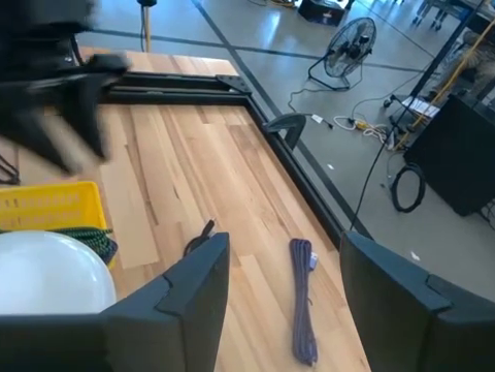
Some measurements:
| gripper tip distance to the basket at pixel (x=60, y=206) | 13.4 inches. |
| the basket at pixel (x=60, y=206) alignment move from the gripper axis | 8.9 inches left and 3.6 inches down. |
